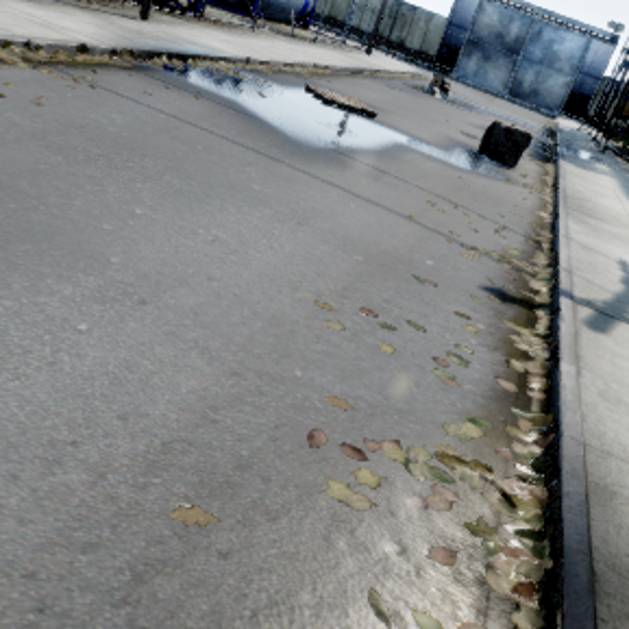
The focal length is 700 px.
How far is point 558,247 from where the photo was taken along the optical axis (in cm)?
880

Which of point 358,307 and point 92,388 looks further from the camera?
point 358,307

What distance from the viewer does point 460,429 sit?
4.13m

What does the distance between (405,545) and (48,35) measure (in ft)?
32.4

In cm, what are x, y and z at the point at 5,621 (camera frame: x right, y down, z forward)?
(-94, 95, 231)

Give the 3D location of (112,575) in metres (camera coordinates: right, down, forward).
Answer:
(-0.69, 0.91, 2.56)

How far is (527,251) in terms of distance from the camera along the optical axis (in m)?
8.75

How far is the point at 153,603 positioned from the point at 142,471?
0.69m

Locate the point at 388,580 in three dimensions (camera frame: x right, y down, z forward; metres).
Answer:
(0.32, 1.09, 2.90)

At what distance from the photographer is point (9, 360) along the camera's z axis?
3517 mm

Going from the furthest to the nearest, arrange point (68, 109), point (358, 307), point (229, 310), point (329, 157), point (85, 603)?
1. point (329, 157)
2. point (68, 109)
3. point (358, 307)
4. point (229, 310)
5. point (85, 603)

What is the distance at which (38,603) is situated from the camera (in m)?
2.39

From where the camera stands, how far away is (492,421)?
4.38 m

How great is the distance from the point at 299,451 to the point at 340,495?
0.35 meters

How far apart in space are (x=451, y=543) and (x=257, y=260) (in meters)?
3.04

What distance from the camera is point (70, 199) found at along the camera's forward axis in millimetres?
5591

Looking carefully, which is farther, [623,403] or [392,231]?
[392,231]

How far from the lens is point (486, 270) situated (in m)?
7.37

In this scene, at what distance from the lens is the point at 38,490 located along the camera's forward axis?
2824 millimetres

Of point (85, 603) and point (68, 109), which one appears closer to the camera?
point (85, 603)

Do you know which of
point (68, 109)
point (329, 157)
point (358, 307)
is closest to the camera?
point (358, 307)

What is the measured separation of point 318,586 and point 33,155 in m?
4.87

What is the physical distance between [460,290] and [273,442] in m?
3.50
